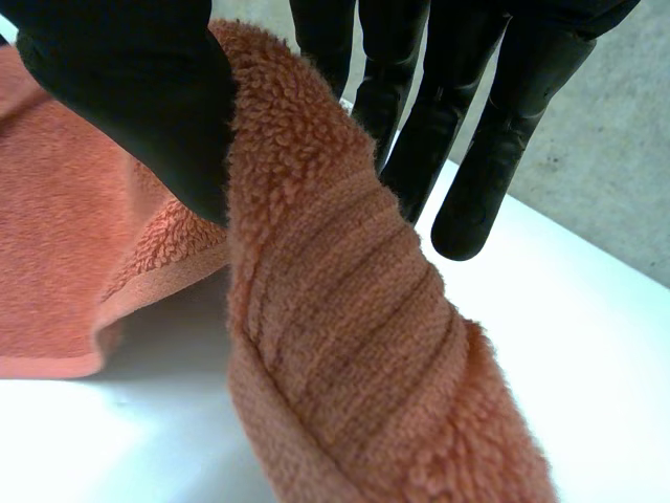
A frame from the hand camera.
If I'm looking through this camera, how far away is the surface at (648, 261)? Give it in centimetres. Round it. 58 centimetres
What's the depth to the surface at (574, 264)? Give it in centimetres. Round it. 53 centimetres
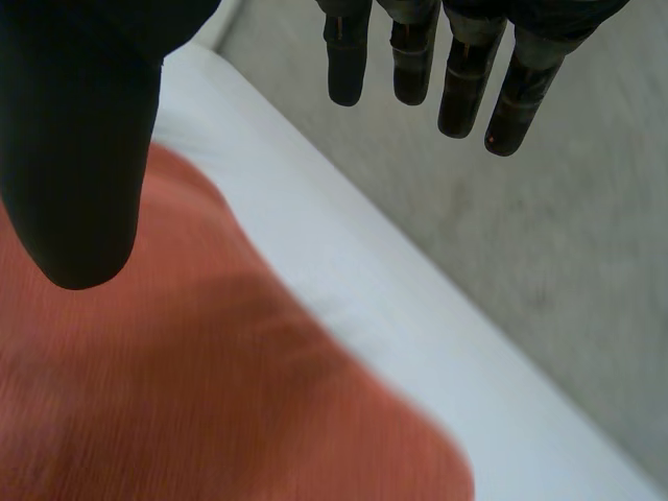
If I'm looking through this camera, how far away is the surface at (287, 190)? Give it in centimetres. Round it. 48 centimetres
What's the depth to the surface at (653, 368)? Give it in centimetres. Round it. 57 centimetres
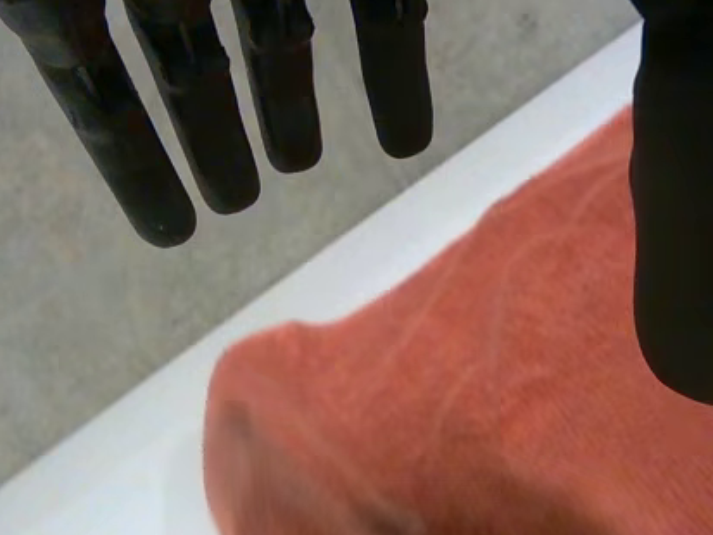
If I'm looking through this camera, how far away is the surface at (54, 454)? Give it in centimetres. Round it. 65 centimetres
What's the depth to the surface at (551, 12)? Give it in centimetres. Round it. 76 centimetres
